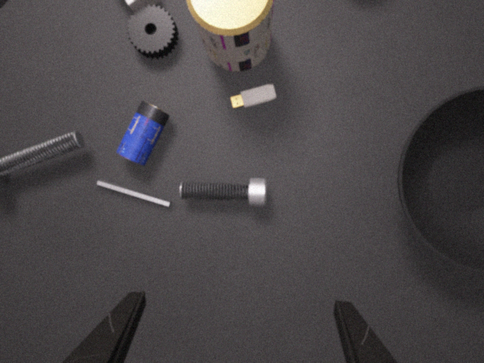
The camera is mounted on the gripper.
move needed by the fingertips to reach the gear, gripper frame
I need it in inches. left by 4.3, up by 3.4 and forward by 13.0
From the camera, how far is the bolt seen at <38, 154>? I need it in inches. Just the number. 15.8
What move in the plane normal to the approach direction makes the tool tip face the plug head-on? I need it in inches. right by 0.1 and up by 0.5
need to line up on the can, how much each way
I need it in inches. left by 0.5 and up by 3.3
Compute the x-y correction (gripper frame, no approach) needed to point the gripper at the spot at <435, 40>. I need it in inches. right by 7.8 and up by 2.7
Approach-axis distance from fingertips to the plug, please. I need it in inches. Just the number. 12.1
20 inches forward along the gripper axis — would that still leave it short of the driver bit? no
